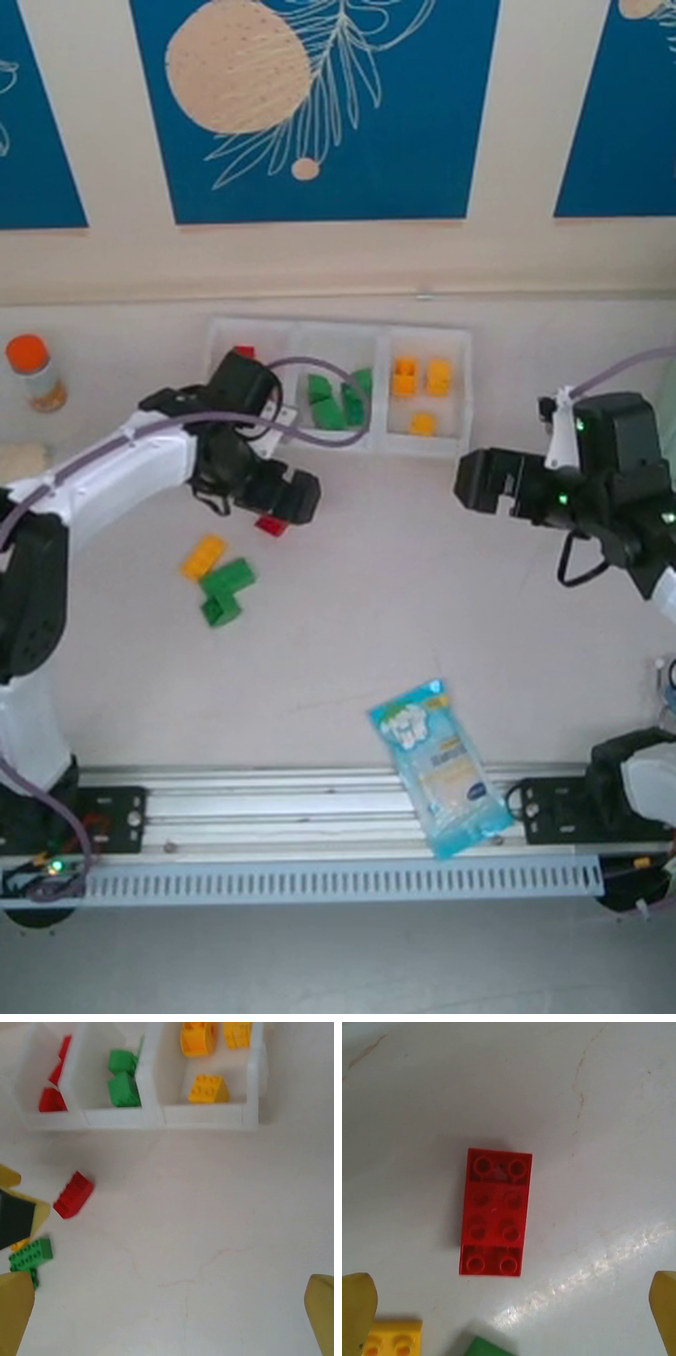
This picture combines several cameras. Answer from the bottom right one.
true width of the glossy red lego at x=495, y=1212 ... 0.031 m
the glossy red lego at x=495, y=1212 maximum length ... 0.063 m
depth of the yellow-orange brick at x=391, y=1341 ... 0.150 m
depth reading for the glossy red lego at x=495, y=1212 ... 0.142 m
